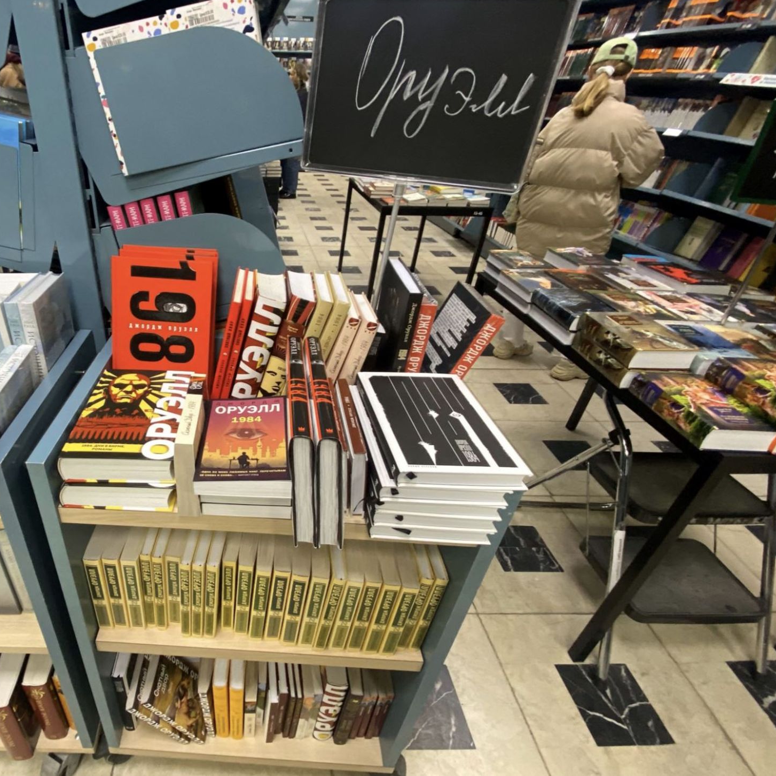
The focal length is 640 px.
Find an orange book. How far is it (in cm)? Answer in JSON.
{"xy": [163, 309], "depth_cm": 100.0}
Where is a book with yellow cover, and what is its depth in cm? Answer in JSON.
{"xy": [278, 587], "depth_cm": 97.4}
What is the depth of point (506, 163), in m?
0.967
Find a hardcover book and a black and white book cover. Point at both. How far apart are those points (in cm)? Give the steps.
Hardcover book: at (127, 427), depth: about 86.5 cm
Black and white book cover: at (437, 431), depth: about 88.6 cm
Gap across the image: about 42.0 cm
Depth gap = 88.6 - 86.5 = 2.1 cm
Total distance = sqrt(gap across the image^2 + depth gap^2) = sqrt(42.0^2 + 2.1^2) = 42.1 cm
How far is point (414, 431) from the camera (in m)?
0.882
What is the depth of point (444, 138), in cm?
96.1
